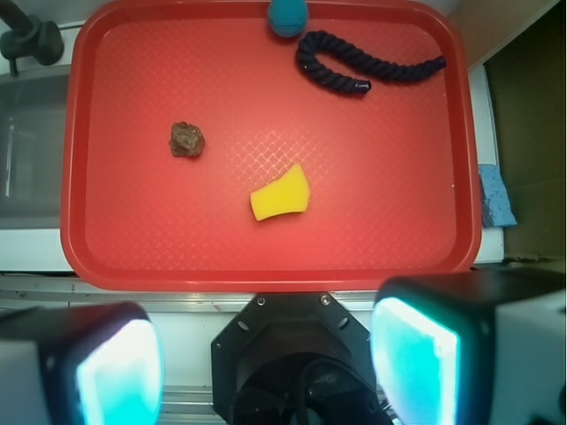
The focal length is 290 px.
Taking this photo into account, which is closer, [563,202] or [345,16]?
[563,202]

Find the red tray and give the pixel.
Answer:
(267, 275)

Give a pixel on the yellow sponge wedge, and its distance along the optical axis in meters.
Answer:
(281, 196), 0.270 meters

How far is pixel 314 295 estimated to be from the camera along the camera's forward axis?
26.7 centimetres

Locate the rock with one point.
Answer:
(187,141)

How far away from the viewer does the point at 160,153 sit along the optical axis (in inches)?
11.26

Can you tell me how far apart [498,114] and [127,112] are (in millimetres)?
399

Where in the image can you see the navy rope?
[361, 61]

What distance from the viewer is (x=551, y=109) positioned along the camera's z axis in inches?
9.75

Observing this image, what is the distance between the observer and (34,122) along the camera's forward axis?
286mm

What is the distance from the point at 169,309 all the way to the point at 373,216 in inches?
8.63

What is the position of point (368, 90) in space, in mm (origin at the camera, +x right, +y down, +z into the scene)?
(99, -126, 287)

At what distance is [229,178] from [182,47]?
14.7 centimetres

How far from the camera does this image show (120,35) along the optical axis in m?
0.292

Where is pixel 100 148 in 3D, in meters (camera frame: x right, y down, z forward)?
(-0.168, -0.068, 0.284)

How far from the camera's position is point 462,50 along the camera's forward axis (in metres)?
0.298

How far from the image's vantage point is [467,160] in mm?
285

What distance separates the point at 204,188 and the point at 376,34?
24.8 centimetres

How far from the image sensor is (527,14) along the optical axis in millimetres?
216
